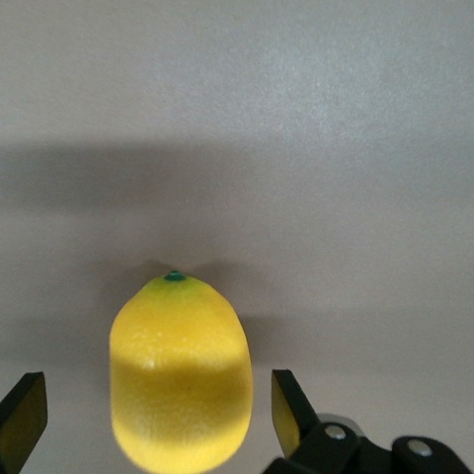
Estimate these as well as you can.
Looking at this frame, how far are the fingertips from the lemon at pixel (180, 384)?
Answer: Around 2.6 centimetres
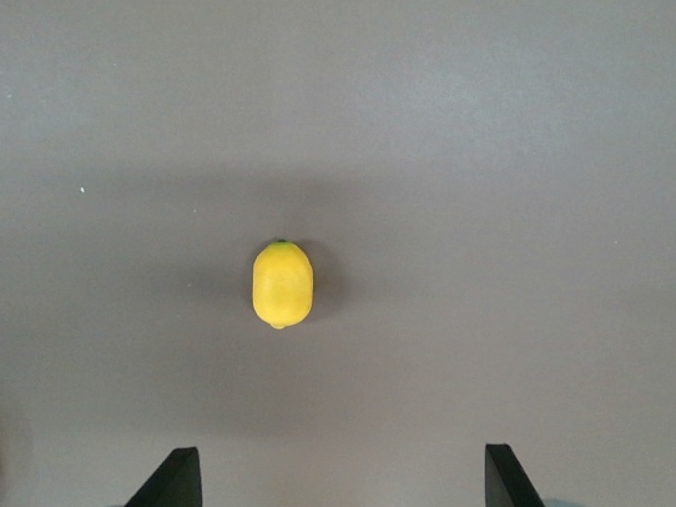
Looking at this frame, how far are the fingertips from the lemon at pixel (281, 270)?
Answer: Around 32.0 centimetres
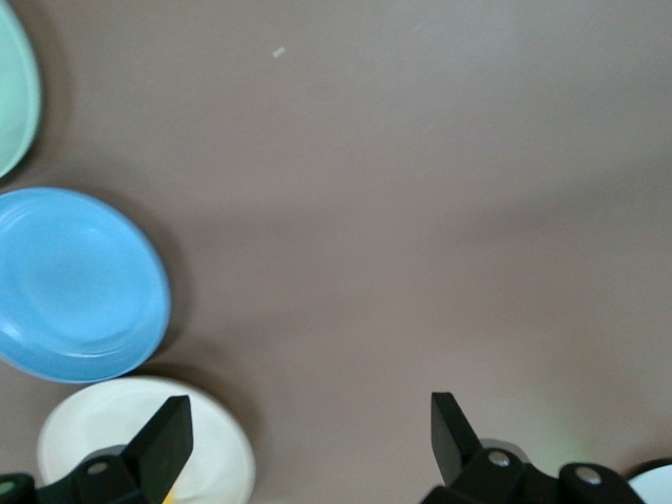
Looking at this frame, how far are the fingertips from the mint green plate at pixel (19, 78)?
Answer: Around 37.2 centimetres
